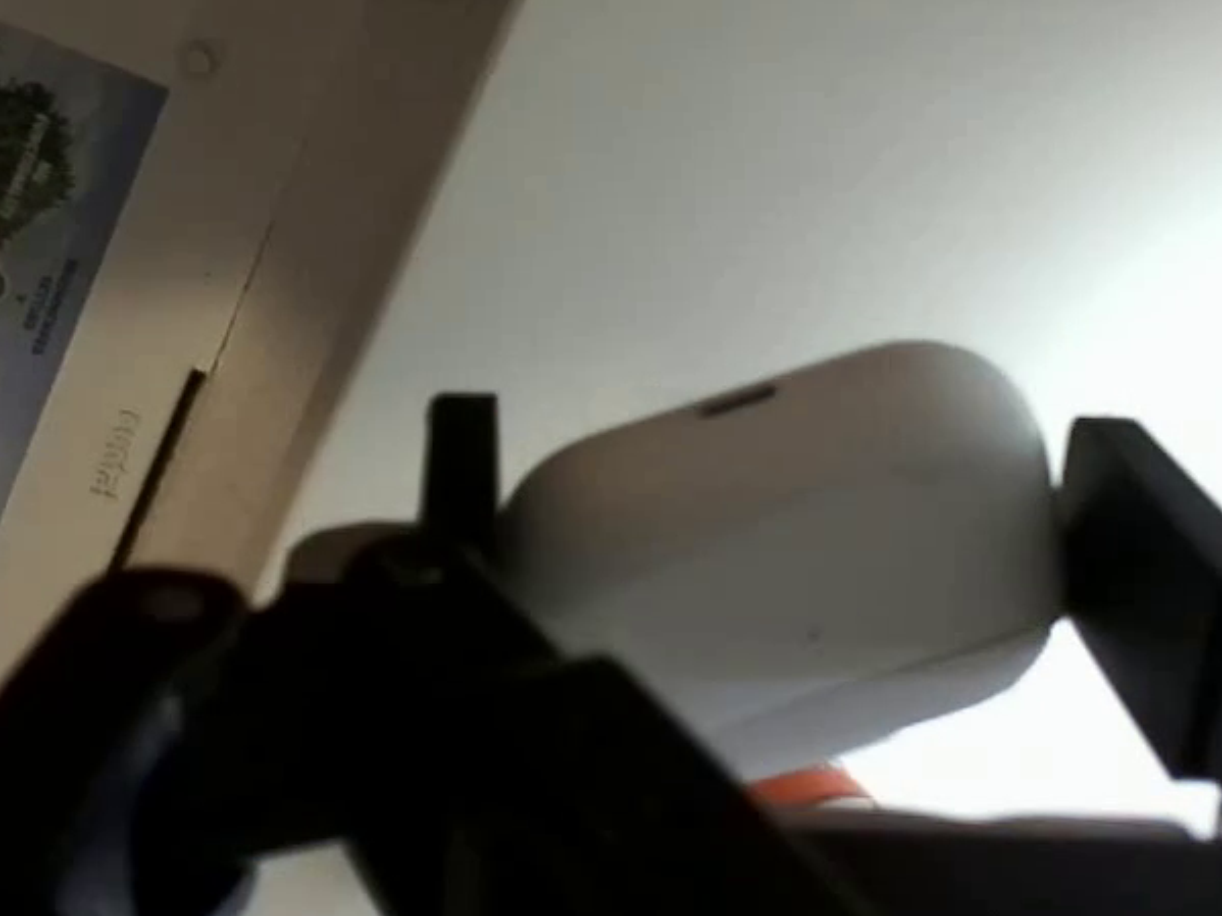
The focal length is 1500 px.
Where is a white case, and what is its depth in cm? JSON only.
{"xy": [786, 541], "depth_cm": 15.4}
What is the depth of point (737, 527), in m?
0.154
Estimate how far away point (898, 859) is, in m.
0.093
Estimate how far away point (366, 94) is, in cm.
36.0
